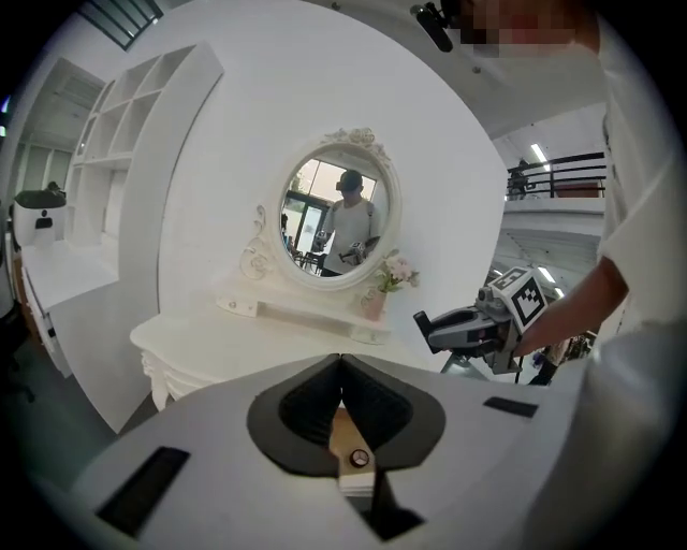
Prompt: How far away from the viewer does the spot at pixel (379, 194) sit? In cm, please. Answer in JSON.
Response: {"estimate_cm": 65}

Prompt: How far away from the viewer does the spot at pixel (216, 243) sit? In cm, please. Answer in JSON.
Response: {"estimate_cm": 58}

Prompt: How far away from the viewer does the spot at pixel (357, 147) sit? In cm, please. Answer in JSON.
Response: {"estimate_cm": 56}

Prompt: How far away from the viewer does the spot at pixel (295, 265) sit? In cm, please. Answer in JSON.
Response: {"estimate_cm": 66}

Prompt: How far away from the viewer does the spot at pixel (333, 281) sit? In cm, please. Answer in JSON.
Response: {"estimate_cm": 69}

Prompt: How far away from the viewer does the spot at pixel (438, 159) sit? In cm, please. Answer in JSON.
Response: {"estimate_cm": 63}

